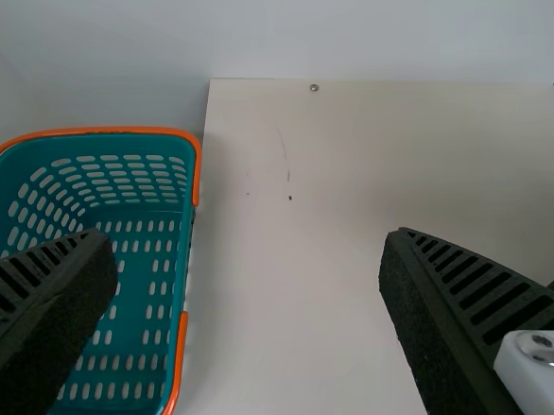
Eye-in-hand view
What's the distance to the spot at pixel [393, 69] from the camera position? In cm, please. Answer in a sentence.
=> The spot at pixel [393, 69] sits about 58 centimetres away.
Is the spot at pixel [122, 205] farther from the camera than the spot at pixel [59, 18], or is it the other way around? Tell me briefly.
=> The spot at pixel [122, 205], by depth.
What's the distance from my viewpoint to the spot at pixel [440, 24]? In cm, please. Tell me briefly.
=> Roughly 52 centimetres.
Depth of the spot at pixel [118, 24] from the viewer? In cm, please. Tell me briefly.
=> Maybe 51 centimetres.
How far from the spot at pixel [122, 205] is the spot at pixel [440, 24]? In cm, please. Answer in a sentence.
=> It comes to 56 centimetres.
